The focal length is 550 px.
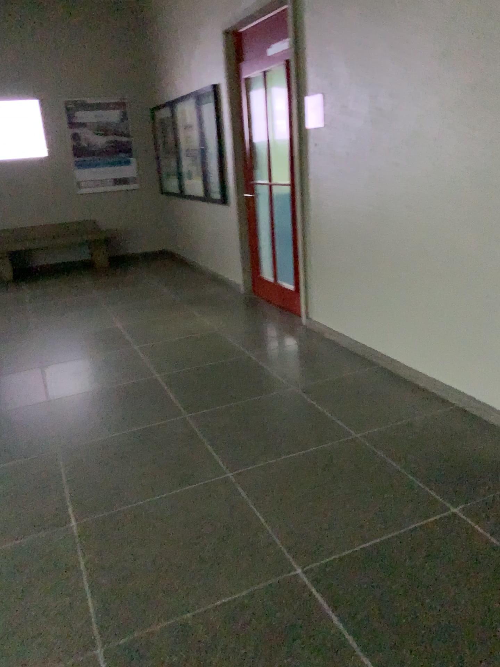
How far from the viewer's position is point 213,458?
266cm

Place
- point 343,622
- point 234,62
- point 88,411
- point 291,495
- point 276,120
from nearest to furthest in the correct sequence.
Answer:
1. point 343,622
2. point 291,495
3. point 88,411
4. point 276,120
5. point 234,62

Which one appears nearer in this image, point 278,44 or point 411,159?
point 411,159

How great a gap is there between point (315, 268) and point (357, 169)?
945 mm

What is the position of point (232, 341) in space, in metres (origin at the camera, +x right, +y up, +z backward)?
(-0.13, -0.12, -4.23)

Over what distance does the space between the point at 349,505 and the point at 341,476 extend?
21 cm

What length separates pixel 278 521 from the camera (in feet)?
7.12

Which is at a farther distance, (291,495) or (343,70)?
(343,70)

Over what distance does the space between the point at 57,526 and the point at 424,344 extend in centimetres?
214

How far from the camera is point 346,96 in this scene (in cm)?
341

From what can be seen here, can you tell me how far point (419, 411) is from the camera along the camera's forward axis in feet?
9.66

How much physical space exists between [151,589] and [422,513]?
41.5 inches

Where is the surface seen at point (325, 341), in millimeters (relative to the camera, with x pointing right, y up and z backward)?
(566, -112, -4062)

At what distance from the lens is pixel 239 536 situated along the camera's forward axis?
210 centimetres

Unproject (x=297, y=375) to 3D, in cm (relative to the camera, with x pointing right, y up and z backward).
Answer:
(31, -31, -352)

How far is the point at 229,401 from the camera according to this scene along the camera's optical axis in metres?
3.24

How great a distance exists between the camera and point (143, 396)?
3406mm

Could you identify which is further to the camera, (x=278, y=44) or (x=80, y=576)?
(x=278, y=44)

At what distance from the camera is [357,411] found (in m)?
3.00

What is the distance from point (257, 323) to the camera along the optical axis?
15.2ft

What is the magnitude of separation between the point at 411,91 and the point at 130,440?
2347 millimetres

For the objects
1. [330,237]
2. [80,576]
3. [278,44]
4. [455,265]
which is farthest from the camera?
[278,44]

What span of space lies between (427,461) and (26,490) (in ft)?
6.01
